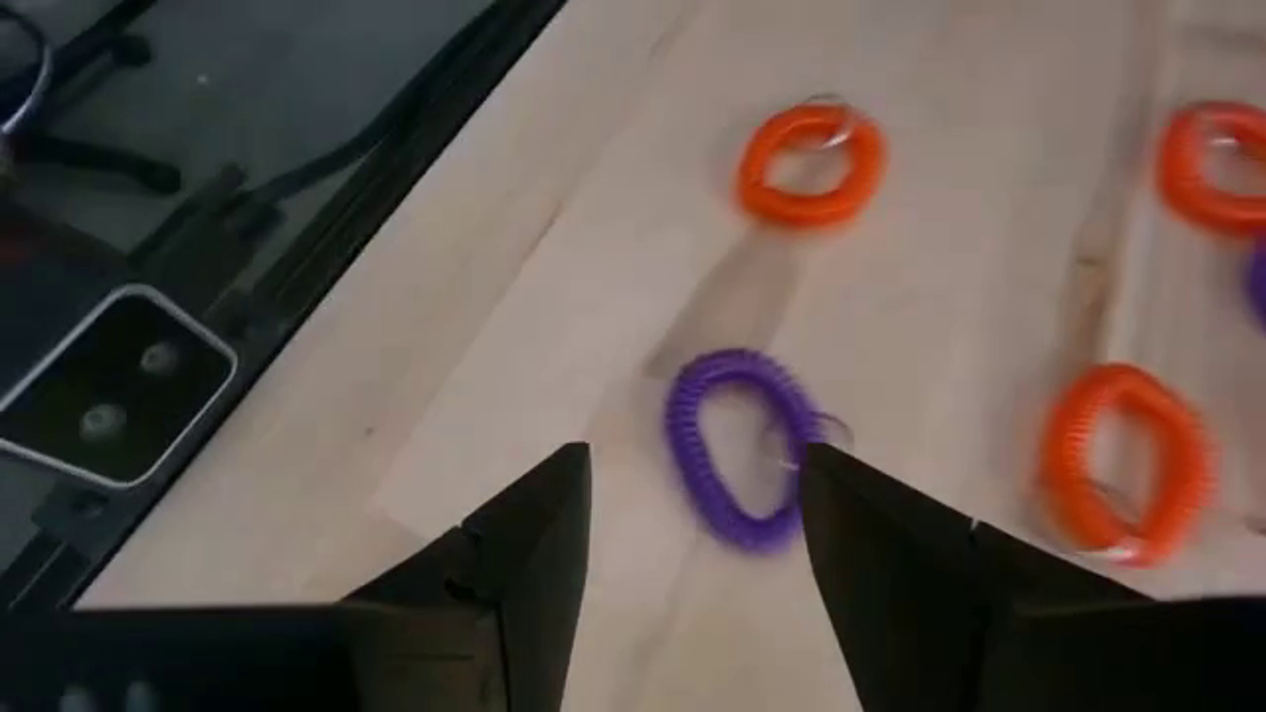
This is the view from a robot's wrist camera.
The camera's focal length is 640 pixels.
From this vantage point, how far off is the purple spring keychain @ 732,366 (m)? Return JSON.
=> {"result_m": 0.190}
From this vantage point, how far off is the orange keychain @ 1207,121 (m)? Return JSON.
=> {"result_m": 0.236}
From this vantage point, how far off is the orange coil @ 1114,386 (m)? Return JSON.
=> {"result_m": 0.184}
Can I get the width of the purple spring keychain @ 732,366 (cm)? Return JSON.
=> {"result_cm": 4.3}
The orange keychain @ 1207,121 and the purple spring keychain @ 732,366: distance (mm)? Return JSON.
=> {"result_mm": 209}
